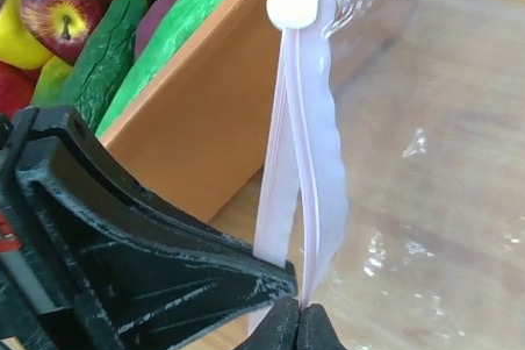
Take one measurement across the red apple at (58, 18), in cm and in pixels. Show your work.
Real size ~ 5.4 cm
Edge pixels: (21, 18), (101, 18)
Size in pixels = 101 - 21 = 80 px
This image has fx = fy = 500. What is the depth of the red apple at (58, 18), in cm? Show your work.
Depth = focal length * real size / size in pixels = 500 * 5.4 / 80 = 33.8 cm
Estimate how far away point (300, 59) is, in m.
0.132
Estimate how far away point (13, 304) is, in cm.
16.2
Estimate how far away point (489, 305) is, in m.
0.338
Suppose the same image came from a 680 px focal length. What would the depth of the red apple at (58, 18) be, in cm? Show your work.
Depth = focal length * real size / size in pixels = 680 * 5.4 / 80 = 45.9 cm
